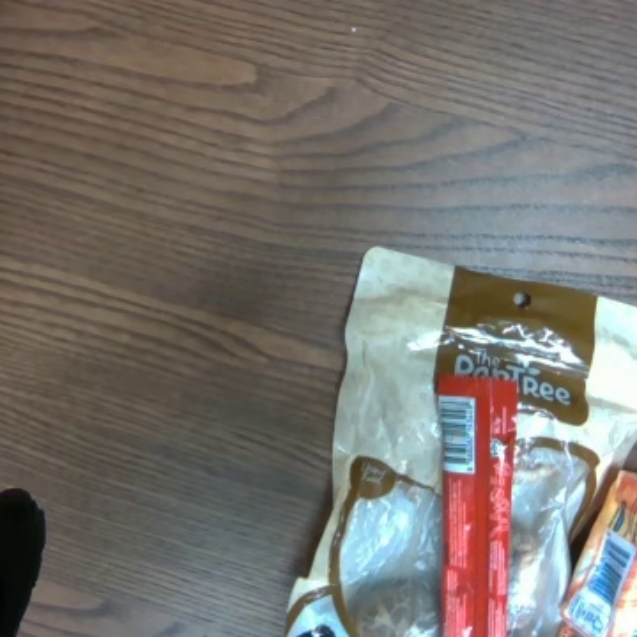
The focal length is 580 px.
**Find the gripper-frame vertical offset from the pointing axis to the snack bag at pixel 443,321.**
down: 1.8 in

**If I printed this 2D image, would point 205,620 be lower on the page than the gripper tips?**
yes

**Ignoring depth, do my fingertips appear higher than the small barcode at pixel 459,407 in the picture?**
no

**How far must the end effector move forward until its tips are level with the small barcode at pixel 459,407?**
about 5.4 in

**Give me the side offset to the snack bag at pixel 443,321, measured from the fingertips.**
right: 2.0 in

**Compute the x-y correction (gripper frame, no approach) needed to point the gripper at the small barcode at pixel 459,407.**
right: 2.1 in and down: 2.8 in

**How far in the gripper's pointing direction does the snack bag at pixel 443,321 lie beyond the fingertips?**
about 6.6 in

